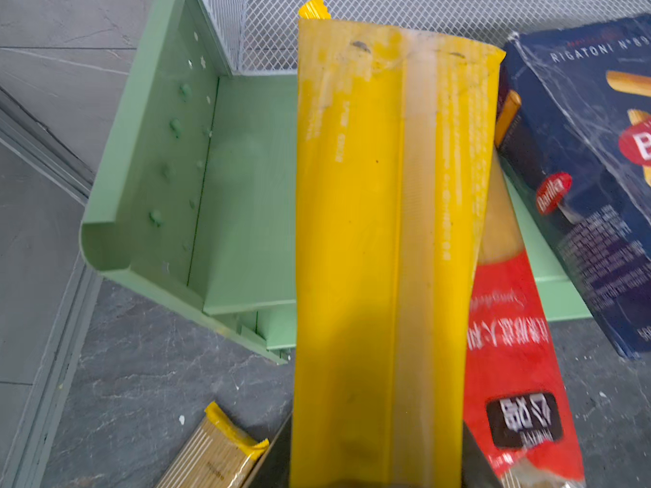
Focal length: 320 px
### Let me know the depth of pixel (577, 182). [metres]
0.16 metres, roughly.

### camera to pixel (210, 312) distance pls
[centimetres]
Somewhere near 22 centimetres.

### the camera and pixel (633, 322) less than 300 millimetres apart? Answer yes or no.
yes

